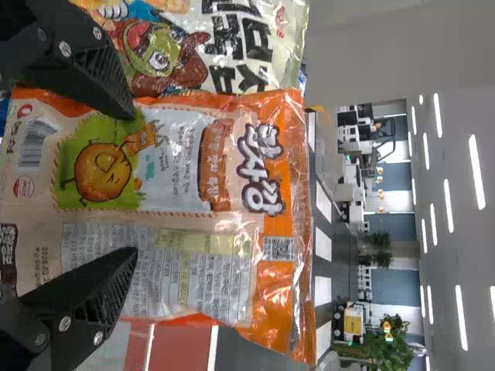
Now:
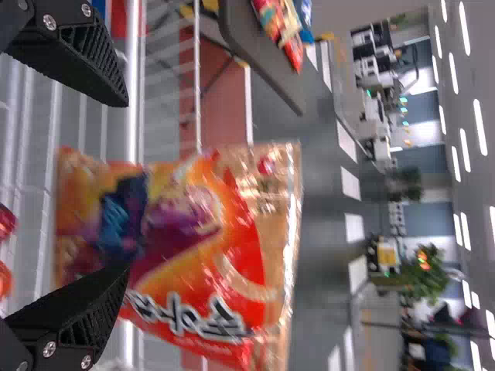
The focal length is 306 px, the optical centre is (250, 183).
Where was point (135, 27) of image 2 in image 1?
hidden
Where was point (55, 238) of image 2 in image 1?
out of view
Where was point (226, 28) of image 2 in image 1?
hidden
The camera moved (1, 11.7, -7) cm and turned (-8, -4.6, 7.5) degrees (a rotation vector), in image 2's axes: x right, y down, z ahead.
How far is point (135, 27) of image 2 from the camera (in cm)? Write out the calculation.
Match in image 1: hidden, so can't triangulate
Depth ≈ 36.0 cm
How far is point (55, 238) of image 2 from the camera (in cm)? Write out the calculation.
Match in image 1: out of view, so can't triangulate
Depth ≈ 23.8 cm
